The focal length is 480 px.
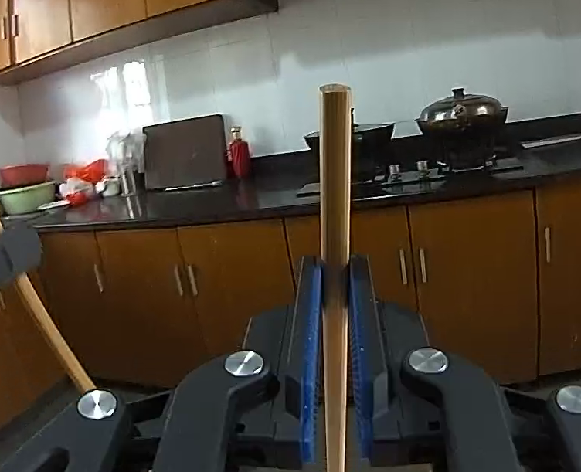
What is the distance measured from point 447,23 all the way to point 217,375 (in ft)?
6.207

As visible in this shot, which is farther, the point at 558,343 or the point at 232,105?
the point at 232,105

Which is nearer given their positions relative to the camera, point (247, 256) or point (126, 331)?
point (247, 256)

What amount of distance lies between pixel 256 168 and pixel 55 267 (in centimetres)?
96.3

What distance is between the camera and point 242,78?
1.957 meters

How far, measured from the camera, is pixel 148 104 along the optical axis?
6.974 feet

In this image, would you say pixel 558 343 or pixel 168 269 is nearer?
pixel 558 343

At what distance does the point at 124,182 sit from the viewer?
7.012 feet

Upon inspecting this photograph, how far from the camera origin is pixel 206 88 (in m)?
2.018

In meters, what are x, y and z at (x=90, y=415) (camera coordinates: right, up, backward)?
(-0.035, -0.033, -0.074)

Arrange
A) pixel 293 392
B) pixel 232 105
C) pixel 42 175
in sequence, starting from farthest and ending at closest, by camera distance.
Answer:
pixel 42 175 > pixel 232 105 > pixel 293 392

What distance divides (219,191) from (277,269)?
477 mm

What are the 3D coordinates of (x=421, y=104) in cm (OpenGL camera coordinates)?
(51.4, 50.9, -177.3)

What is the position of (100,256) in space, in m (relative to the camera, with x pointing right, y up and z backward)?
(-0.721, -0.100, -1.715)

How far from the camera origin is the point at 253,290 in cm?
155.7

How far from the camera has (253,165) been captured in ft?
6.628

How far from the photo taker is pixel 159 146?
2.081m

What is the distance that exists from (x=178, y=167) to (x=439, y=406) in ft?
6.825

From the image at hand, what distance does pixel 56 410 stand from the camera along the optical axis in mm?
1762

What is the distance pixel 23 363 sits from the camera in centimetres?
171.2

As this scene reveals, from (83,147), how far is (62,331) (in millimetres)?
960

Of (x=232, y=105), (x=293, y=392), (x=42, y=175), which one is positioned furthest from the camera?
(x=42, y=175)

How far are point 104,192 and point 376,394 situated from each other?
2.299 metres
